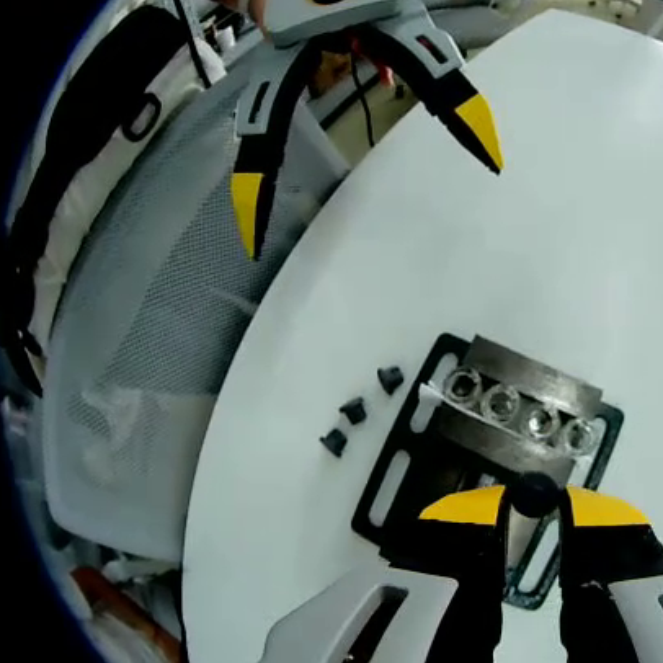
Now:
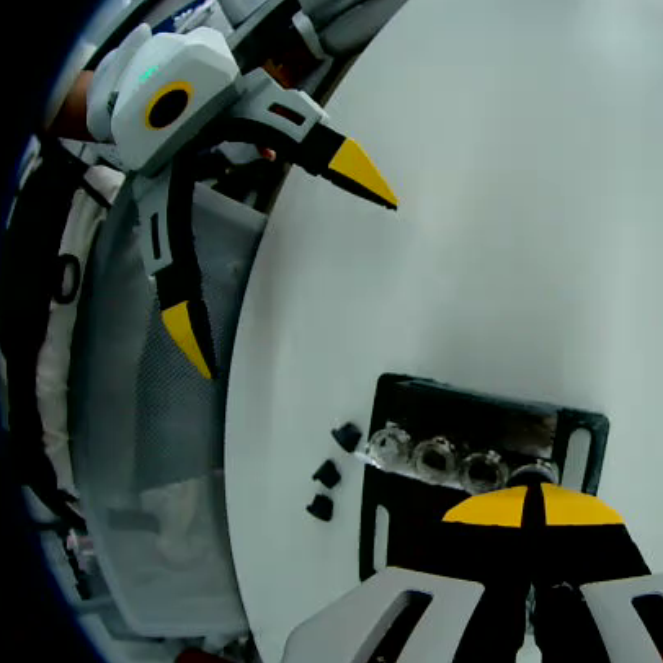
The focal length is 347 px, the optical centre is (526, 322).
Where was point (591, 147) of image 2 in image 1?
[646, 205]
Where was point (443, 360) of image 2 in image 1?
[500, 333]
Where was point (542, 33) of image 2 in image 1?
[622, 100]
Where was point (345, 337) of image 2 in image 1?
[410, 292]
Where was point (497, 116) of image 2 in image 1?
[577, 158]
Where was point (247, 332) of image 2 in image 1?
[299, 261]
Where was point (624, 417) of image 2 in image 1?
[636, 413]
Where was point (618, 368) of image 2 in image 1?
[638, 374]
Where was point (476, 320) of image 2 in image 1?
[535, 309]
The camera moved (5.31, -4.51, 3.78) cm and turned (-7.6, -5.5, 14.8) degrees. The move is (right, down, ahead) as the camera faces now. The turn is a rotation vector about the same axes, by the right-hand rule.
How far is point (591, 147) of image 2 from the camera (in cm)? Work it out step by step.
In image 1: (646, 205)
Lens distortion: too large to triangulate
Depth ≈ 22.7 cm
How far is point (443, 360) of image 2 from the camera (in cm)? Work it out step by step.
In image 1: (500, 333)
Lens distortion: small
Corrected for the turn = (500, 333) rotated by (7.6, 5.5, -14.8) degrees = (531, 289)
Disparity in x = 531 - 443 = 88 px
Pixels from centre = 531 - 526 = 5 px
Depth = (focal length * move right - pixels from centre * move ahead) / disparity = (347 * 5.31 - 5 * 3.78) / 88 = (1842.57 - 18.9) / 88 = 1823.67 / 88 = 20.7 cm
